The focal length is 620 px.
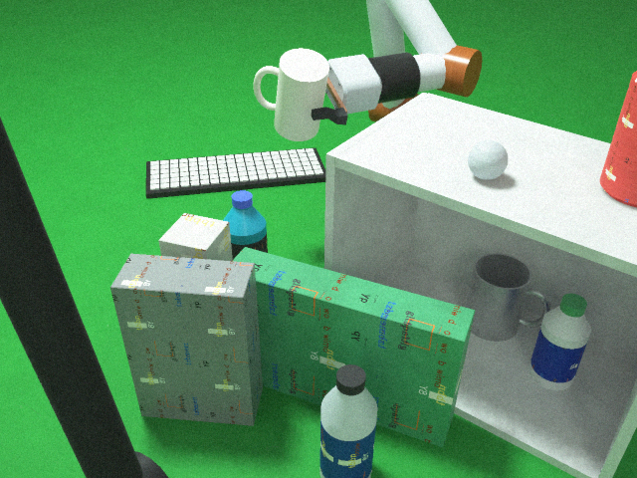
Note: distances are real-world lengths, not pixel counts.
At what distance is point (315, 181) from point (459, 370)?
2.151 ft

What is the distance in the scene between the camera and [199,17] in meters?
2.172

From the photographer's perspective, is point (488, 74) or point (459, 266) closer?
point (459, 266)

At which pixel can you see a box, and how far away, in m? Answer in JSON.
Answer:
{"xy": [363, 334], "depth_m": 0.696}

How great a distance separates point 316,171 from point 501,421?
2.170 ft

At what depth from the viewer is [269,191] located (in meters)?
1.229

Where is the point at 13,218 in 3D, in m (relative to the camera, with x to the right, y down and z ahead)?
(-0.184, -0.012, 0.383)

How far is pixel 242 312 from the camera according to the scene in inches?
26.08

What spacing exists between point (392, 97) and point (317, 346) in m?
0.397

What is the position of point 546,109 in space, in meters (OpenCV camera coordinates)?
(0.594, -0.338, 1.580)

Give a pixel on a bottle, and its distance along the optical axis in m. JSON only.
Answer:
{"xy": [347, 426], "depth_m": 0.629}

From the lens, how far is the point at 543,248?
0.863 metres

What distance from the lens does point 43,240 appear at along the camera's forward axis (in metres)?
0.405

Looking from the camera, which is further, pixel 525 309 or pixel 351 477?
pixel 525 309

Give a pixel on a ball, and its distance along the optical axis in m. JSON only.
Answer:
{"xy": [488, 159], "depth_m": 0.638}

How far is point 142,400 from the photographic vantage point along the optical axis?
30.21 inches

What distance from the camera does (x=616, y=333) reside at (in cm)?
85.6

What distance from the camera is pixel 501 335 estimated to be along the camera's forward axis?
86.9 centimetres

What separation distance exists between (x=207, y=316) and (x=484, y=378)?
1.268 ft

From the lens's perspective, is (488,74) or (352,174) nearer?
(352,174)
